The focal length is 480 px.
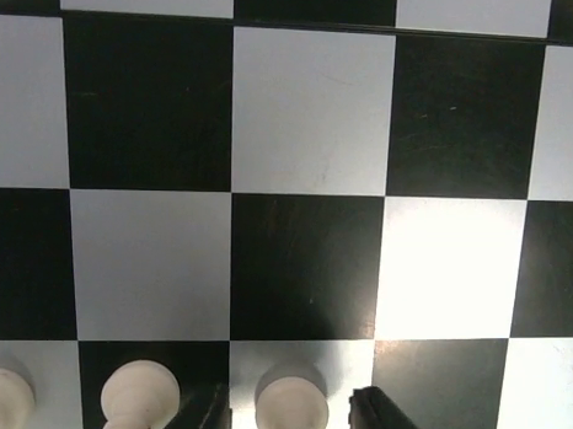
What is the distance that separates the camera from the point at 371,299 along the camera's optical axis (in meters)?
0.103

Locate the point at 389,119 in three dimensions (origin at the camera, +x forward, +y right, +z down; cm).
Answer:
(9.8, 2.1, -1.9)

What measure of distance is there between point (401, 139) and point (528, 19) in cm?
3.5

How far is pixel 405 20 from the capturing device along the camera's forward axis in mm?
96

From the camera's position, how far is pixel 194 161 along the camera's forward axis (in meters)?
0.095

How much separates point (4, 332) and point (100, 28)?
6.3cm

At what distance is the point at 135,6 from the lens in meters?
0.091

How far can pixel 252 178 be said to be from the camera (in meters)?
0.097

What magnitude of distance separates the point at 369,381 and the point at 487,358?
28 millimetres

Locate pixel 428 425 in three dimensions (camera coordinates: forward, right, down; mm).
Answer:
(109, 33, 49)

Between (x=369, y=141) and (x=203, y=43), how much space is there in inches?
1.47

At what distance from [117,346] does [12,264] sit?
0.026m

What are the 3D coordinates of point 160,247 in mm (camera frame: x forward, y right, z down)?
(97, -26, 7)

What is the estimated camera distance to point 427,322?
105 millimetres

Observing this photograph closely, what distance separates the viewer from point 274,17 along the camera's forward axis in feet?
0.306

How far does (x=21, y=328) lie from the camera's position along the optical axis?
0.097m

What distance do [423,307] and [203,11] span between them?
75 mm

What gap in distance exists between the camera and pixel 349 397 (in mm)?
105
